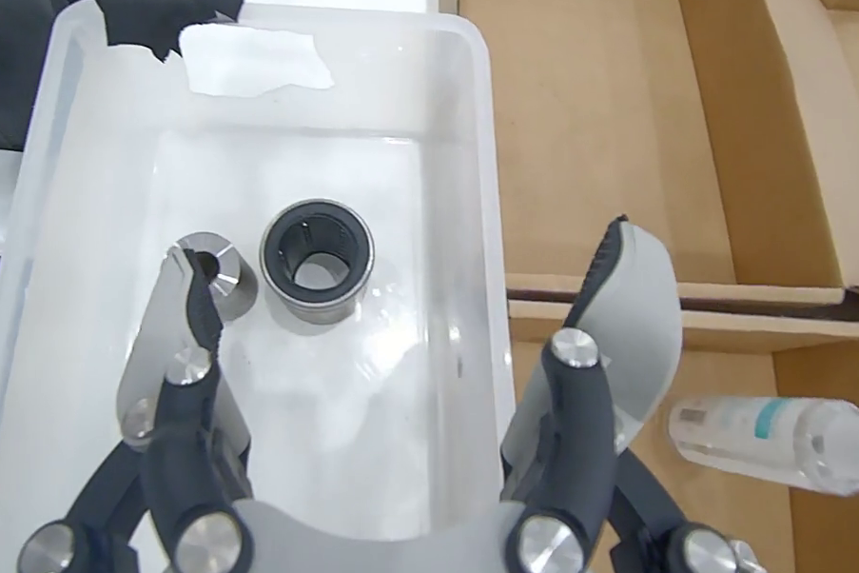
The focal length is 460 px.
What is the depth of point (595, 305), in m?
0.092
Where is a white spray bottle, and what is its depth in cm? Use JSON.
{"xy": [815, 444], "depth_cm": 17.5}
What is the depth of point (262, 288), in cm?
27.1
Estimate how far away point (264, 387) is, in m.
0.255
